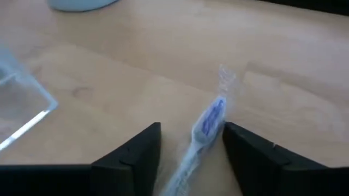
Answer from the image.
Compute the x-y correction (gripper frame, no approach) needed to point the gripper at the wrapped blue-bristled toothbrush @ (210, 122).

Right: 1.1 centimeters / up: 0.3 centimeters.

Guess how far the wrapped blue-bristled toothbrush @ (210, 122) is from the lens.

~11.1 centimeters.

